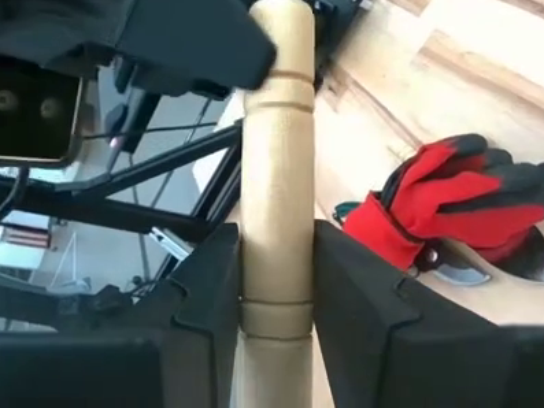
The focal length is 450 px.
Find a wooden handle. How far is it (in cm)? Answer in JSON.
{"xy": [277, 218], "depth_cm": 9.4}
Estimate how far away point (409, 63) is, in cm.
46.4
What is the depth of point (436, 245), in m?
0.371
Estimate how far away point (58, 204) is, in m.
0.603
